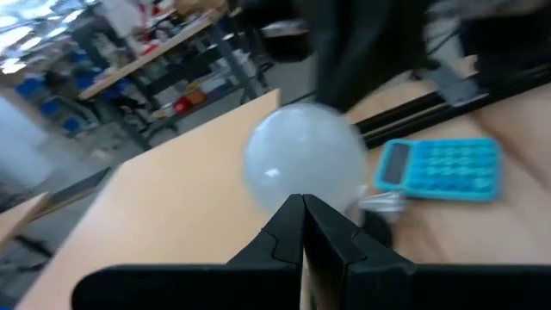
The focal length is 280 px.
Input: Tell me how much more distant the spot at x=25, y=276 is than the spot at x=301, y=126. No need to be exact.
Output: Approx. 221 centimetres
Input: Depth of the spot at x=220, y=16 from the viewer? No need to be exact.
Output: Approx. 206 centimetres
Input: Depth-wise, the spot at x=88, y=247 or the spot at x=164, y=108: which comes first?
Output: The spot at x=88, y=247
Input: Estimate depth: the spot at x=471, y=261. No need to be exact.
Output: Approx. 30 centimetres
